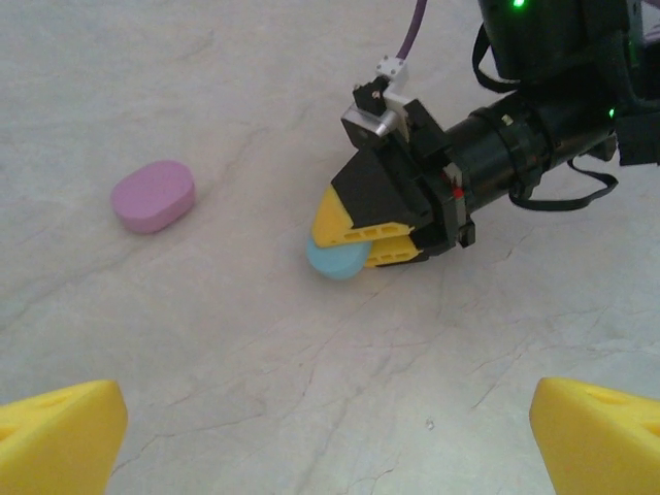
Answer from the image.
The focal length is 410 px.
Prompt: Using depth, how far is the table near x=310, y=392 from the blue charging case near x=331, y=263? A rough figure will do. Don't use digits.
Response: eight centimetres

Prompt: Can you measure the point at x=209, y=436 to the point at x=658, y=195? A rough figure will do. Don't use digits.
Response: forty-seven centimetres

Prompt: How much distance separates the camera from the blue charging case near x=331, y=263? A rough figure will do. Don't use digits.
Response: twenty-seven centimetres

